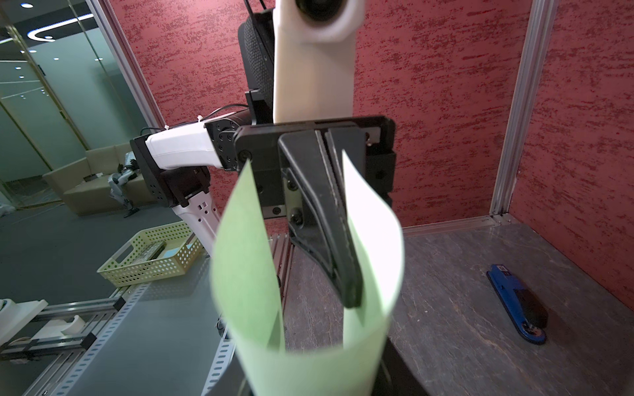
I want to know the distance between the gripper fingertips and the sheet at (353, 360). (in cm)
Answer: ~4.4 centimetres
